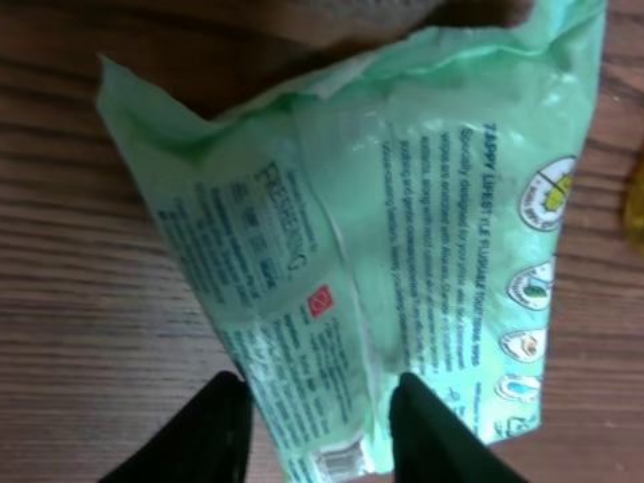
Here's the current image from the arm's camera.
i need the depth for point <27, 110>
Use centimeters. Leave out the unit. 8
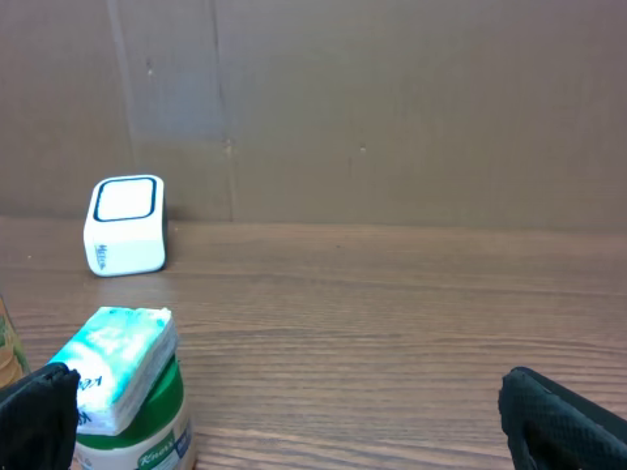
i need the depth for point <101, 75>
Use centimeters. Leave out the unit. 58
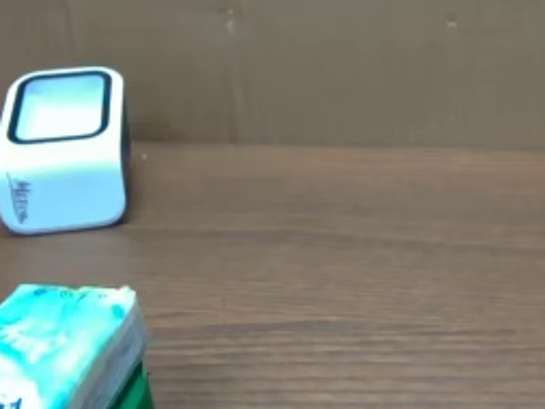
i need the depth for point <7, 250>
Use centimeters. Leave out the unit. 52
